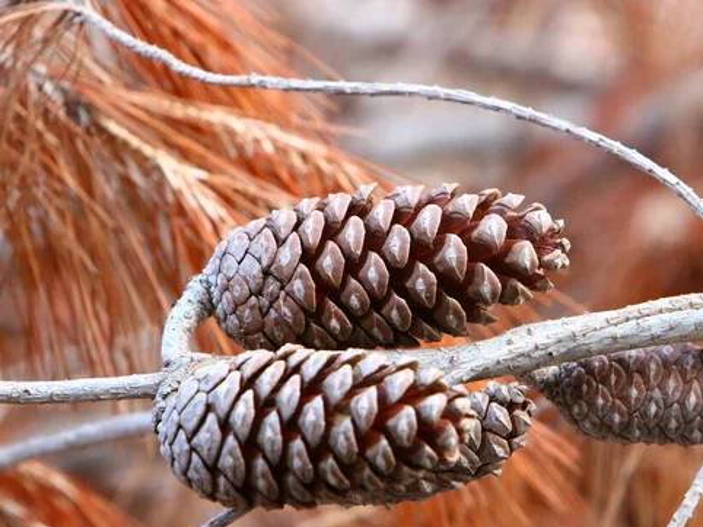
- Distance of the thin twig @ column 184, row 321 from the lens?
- 34.3cm.
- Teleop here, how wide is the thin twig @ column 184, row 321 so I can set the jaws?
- Probably around 0.7cm.
